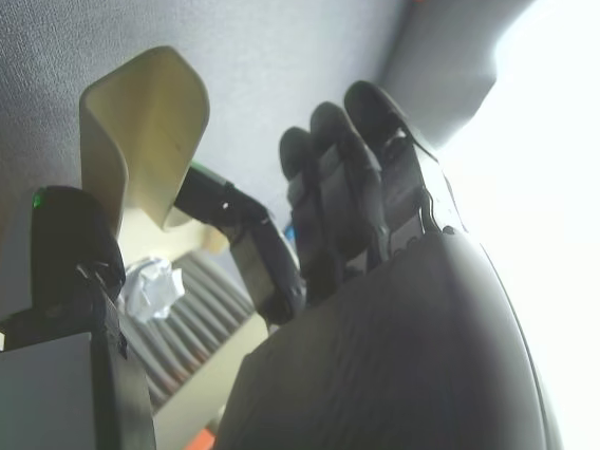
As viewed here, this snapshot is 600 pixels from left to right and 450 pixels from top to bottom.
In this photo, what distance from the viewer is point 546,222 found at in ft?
1.229

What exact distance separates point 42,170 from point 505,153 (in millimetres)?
374

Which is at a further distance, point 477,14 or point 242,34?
point 477,14

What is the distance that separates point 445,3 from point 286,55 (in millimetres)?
162

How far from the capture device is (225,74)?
0.618 ft

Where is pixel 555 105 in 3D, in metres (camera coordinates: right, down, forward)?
(0.217, -0.102, 0.288)

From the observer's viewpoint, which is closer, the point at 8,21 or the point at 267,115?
the point at 8,21

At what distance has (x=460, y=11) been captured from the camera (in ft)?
0.928

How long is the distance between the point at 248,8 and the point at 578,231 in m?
0.391

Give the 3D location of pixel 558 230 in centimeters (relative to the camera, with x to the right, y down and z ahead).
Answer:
(28.9, 0.6, 37.4)

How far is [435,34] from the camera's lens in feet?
1.005

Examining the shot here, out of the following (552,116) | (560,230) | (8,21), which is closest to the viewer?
(8,21)

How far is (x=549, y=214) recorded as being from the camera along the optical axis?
1.206 feet

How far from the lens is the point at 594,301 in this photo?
404 millimetres

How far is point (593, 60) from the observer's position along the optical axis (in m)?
0.249

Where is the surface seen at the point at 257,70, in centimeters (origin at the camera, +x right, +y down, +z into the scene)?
(-2.4, -8.9, 20.6)

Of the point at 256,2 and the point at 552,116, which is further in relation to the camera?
the point at 552,116

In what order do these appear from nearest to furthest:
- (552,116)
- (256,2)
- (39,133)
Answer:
(39,133)
(256,2)
(552,116)

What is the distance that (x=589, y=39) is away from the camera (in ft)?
0.792

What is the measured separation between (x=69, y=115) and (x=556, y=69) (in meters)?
0.328

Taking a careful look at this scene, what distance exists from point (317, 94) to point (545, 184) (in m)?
0.253

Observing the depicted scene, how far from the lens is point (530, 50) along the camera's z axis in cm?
27.1

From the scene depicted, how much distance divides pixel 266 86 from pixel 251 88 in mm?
14
